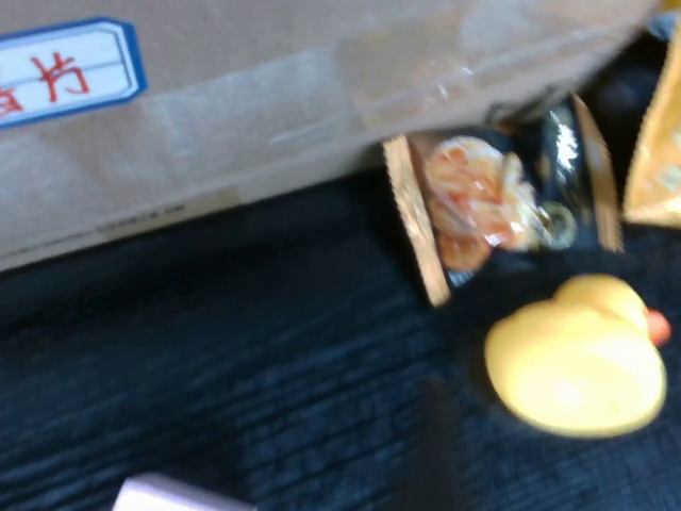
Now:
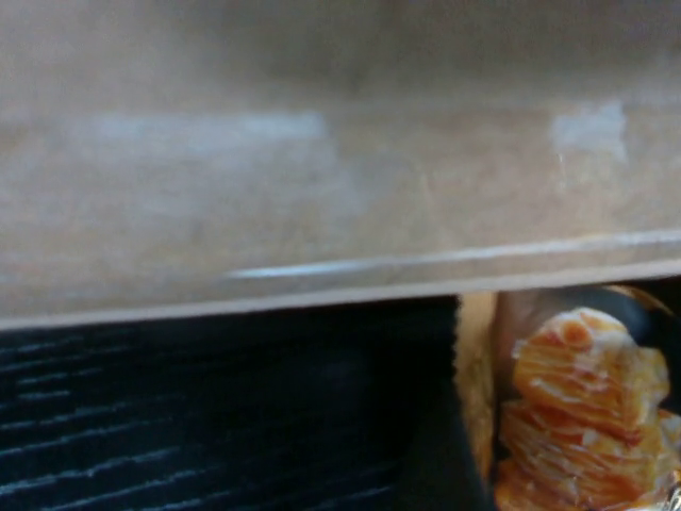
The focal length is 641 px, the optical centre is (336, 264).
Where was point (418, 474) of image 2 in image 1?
on the gripper
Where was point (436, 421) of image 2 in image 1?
on the gripper
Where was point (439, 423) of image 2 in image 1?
on the gripper
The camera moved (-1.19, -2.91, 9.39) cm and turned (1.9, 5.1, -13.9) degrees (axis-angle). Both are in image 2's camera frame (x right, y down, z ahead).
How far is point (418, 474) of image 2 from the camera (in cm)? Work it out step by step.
Match in image 1: it moves with the camera, so can't triangulate
Depth ≈ 7.9 cm
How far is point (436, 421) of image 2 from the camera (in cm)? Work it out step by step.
Match in image 1: it moves with the camera, so can't triangulate
Depth ≈ 9.3 cm
